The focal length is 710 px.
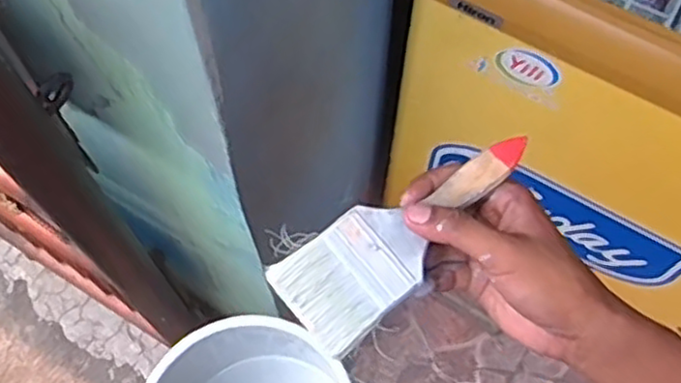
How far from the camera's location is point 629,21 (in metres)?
0.724

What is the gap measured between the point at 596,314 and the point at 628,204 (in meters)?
0.579

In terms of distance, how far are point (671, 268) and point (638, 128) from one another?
28.2 cm

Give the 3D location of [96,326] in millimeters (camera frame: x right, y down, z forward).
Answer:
(-528, 292, 1528)

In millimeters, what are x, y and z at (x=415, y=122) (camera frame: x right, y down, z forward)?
(109, -101, 1031)

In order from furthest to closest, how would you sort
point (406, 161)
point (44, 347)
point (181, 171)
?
1. point (44, 347)
2. point (406, 161)
3. point (181, 171)

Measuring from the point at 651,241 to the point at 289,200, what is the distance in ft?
1.615

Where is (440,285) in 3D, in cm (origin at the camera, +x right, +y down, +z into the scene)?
(6.1, 5.7, 42.9)

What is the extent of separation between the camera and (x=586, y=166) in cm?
90.1

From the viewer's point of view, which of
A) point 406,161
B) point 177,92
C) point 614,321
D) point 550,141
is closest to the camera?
point 614,321

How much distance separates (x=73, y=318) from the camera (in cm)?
153.7

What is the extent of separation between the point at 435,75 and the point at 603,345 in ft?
1.884

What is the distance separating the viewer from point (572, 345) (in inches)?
16.17

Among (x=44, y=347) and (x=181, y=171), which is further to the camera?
(x=44, y=347)

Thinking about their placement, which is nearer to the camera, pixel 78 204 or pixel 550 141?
pixel 78 204

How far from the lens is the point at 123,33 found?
1.945 ft

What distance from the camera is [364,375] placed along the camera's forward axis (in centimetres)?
141.6

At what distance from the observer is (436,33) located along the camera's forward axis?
84.8cm

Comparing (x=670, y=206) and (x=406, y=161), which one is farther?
(x=406, y=161)

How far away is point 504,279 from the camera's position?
40.0cm

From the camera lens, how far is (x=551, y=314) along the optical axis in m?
0.399

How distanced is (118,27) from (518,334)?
0.403 metres

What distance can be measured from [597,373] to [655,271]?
0.644 metres
